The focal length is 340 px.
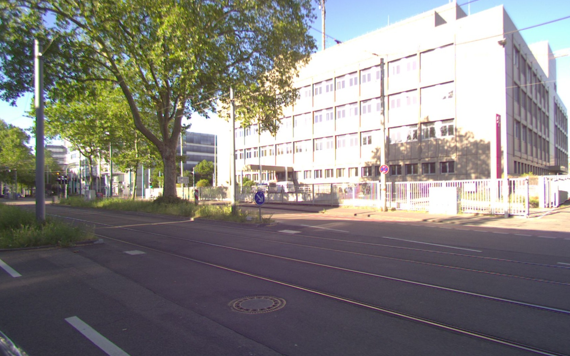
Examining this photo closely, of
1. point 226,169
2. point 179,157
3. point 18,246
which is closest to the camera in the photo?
point 18,246

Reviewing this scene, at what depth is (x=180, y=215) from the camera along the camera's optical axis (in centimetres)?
1903

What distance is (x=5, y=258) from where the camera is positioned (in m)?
7.99

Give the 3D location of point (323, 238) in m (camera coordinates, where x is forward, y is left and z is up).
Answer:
(10.81, -1.24, -1.87)

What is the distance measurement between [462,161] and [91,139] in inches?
1687

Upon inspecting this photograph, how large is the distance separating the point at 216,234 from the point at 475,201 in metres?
19.7

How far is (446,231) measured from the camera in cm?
1236

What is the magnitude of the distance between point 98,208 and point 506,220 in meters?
29.4

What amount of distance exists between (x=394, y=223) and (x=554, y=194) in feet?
46.7

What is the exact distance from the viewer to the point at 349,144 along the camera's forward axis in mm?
54081

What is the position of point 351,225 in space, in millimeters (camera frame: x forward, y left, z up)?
(14617, -2868, -1994)

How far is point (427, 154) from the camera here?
44683 mm

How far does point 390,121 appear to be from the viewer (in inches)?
1917

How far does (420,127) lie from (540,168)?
28.4 metres

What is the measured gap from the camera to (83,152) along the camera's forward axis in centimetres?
4024

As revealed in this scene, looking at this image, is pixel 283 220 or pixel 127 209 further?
pixel 127 209

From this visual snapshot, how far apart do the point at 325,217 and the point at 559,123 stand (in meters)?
82.8

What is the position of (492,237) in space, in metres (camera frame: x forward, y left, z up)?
(10.73, -6.61, -1.84)

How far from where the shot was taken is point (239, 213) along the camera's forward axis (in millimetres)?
16101

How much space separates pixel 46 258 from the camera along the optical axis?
7.73 m

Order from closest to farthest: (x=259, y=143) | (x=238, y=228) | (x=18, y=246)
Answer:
(x=18, y=246), (x=238, y=228), (x=259, y=143)

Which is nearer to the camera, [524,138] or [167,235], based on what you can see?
[167,235]

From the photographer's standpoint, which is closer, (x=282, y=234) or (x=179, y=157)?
(x=282, y=234)
